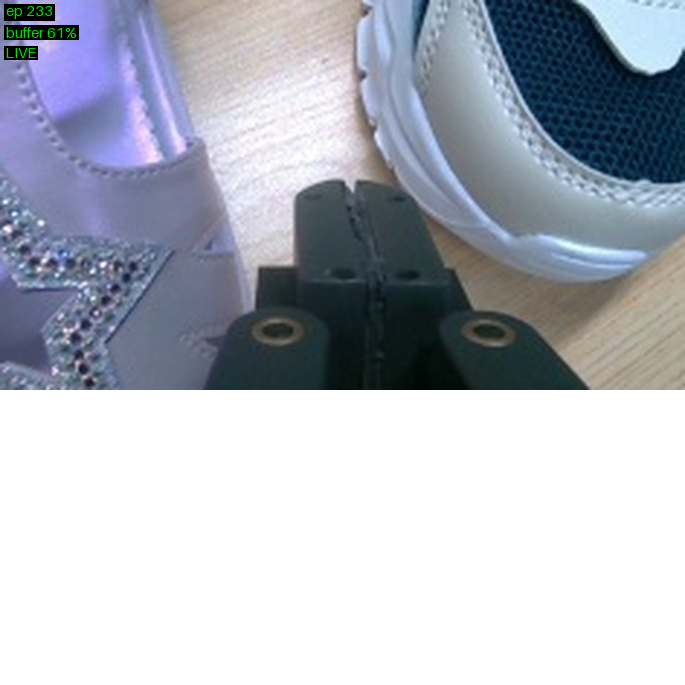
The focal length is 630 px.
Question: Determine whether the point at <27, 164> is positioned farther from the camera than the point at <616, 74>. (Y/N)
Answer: N

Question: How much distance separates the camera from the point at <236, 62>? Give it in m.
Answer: 0.162 metres

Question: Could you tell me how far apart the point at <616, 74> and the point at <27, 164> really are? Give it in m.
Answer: 0.107 metres

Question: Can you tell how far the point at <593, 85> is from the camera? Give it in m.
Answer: 0.122 metres

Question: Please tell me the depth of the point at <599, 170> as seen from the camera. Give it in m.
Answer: 0.115 metres

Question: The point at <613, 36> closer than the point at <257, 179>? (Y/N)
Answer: Y

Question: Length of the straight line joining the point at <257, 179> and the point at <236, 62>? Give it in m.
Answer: 0.032 metres

